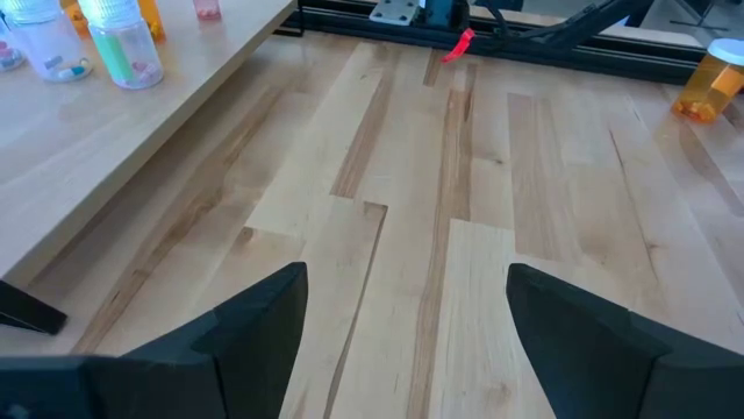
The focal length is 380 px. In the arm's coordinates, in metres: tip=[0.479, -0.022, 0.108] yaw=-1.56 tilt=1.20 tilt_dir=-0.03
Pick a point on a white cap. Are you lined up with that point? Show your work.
White cap: pixel (727, 48)
Where the gripper would land if lowered vertically: (379, 409)
Gap right in the picture ~ 0.313 m
Gap up in the picture ~ 0.286 m
Picture right, in the arm's axes = (cos(yaw), sin(yaw)) = (cos(-1.56), sin(-1.56)) = (0.011, -1.000)
Picture up, in the arm's axes = (-sin(yaw), cos(yaw)) = (1.000, 0.011)
Move = gap right * picture right + gap up * picture up = 0.313 * (0.011, -1.000) + 0.286 * (1.000, 0.011) = (0.289, -0.310) m
Goal = tip + move = (0.479, -0.022) + (0.289, -0.310) = (0.768, -0.332) m
Length of the move = sqrt(0.289**2 + (-0.310)**2) = 0.424 m
Lined up (within 0.02 m)? 0.424 >= 0.02, so no
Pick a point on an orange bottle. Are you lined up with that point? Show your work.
Orange bottle: pixel (716, 80)
Where the gripper would land if lowered vertically: (379, 409)
Gap right in the picture ~ 0.313 m
Gap up in the picture ~ 0.274 m
Picture right, in the arm's axes = (cos(yaw), sin(yaw)) = (cos(-1.56), sin(-1.56)) = (0.011, -1.000)
Picture up, in the arm's axes = (-sin(yaw), cos(yaw)) = (1.000, 0.011)
Move = gap right * picture right + gap up * picture up = 0.313 * (0.011, -1.000) + 0.274 * (1.000, 0.011) = (0.277, -0.310) m
Goal = tip + move = (0.479, -0.022) + (0.277, -0.310) = (0.756, -0.332) m
Length of the move = sqrt(0.277**2 + (-0.310)**2) = 0.416 m
Lined up (within 0.02 m)? 0.416 >= 0.02, so no
